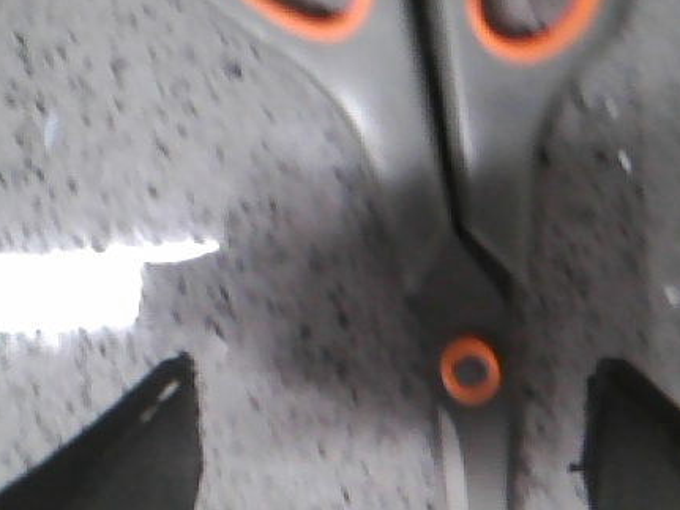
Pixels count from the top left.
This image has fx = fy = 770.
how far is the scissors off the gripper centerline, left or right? 8 mm right
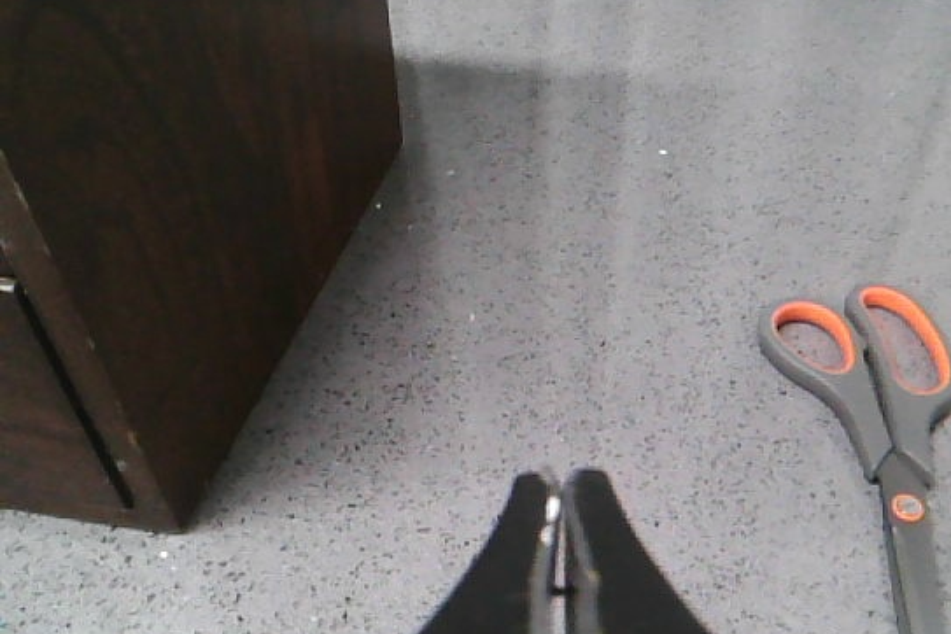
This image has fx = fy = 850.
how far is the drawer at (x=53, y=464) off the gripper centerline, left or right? 159 mm left
